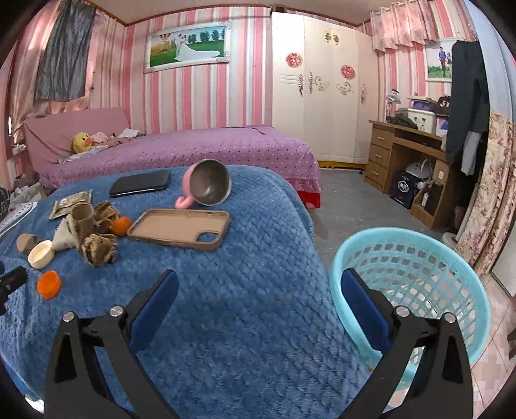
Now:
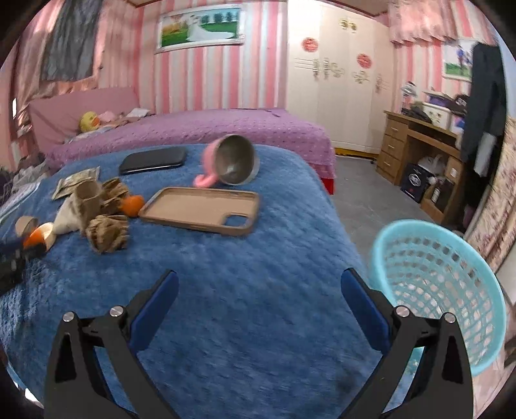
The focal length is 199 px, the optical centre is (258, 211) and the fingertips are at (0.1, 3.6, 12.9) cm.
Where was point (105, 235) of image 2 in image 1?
[97, 251]
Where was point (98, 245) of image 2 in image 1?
[91, 259]
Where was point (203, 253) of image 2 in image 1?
[178, 266]
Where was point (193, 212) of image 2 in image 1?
[172, 231]
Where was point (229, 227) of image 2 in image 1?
[201, 242]
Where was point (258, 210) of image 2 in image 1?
[228, 228]
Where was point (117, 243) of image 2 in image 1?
[107, 257]
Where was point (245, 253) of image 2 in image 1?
[214, 264]
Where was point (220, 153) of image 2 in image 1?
[197, 177]
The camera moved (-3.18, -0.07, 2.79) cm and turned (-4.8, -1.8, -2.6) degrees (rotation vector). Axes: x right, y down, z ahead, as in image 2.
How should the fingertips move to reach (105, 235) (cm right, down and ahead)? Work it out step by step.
Same point in image 1: (97, 251)
Lens distortion: too large to triangulate
Depth by eye ~ 15.0 cm
Right of the camera ~ -14.9 cm
Down from the camera ~ 2.4 cm
Offset = (right, down, depth) - fingertips = (-14.9, 2.4, 15.0) - (0.1, 3.6, 12.9) = (-15.0, -1.2, 2.1) cm
Would closing now pinch that exact spot? no
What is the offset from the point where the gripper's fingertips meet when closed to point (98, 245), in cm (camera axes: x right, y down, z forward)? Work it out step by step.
Same point in image 1: (91, 259)
Lens distortion: too large to triangulate
Depth by eye ~ 15.2 cm
Right of the camera ~ -16.4 cm
Down from the camera ~ 3.5 cm
Offset = (right, down, depth) - fingertips = (-16.4, 3.5, 15.2) - (0.1, 3.6, 12.9) = (-16.5, -0.1, 2.3) cm
Would closing now pinch that exact spot? no
